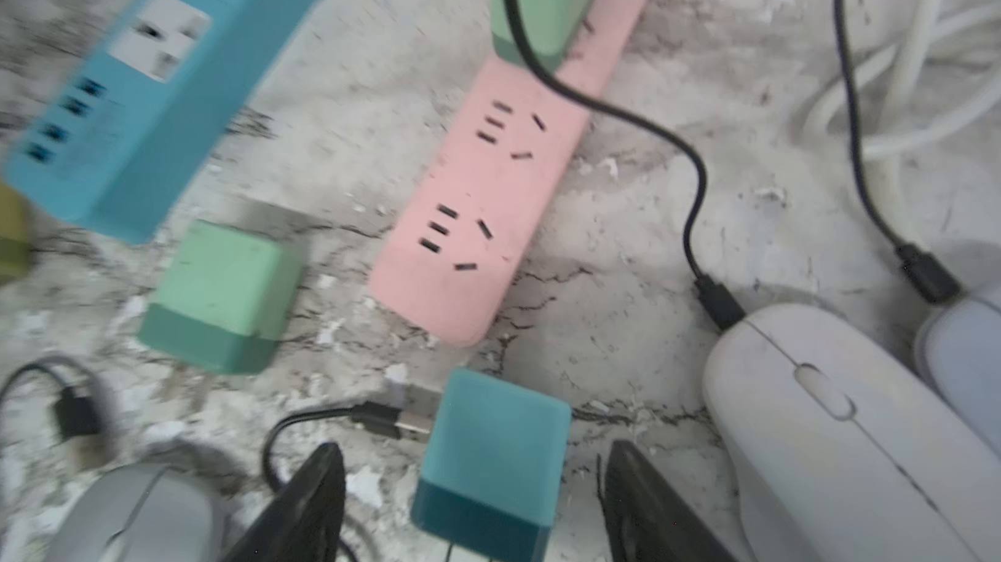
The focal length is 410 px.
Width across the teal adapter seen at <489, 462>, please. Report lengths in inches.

1.6in

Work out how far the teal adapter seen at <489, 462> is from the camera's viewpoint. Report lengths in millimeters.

121mm

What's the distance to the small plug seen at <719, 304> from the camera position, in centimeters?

14.6cm

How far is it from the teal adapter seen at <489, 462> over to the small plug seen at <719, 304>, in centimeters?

9.5cm

